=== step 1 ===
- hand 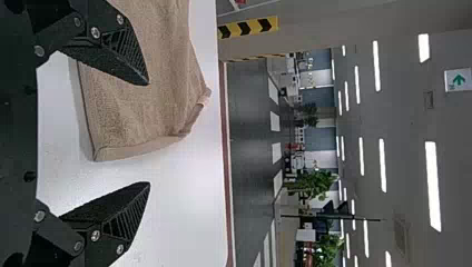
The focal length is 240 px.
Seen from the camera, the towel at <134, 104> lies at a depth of 0.30 m.
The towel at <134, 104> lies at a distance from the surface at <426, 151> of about 4.30 m.
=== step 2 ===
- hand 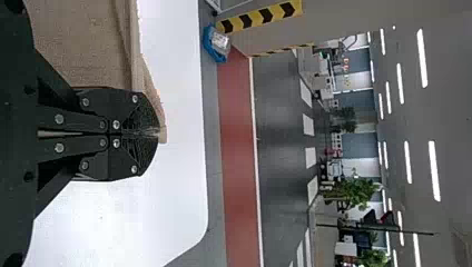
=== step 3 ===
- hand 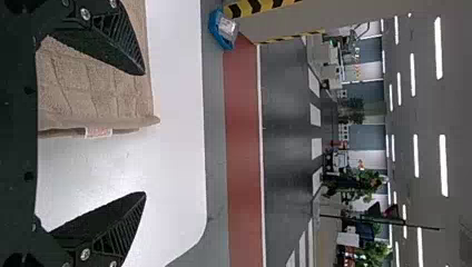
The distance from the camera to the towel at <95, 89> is 0.24 m.
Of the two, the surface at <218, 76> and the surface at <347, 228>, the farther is the surface at <347, 228>.
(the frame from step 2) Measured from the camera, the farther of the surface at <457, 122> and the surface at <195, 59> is the surface at <457, 122>.
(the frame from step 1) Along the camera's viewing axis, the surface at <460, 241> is 2.89 m out.
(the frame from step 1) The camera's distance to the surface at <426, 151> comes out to 3.49 m.
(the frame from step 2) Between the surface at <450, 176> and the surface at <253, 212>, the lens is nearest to the surface at <253, 212>.
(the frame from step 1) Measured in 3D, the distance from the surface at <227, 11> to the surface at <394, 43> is 3.98 m.
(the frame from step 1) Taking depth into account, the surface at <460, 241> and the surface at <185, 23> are 3.98 m apart.
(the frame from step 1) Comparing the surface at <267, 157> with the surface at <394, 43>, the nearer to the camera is the surface at <394, 43>.
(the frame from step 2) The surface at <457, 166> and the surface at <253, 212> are 3.67 m apart.
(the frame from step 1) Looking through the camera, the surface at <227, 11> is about 2.16 m away.
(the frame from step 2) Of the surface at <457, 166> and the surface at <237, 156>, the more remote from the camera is the surface at <457, 166>.
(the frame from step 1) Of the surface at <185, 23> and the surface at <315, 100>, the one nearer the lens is the surface at <185, 23>.
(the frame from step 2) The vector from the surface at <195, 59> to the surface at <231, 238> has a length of 2.18 m.
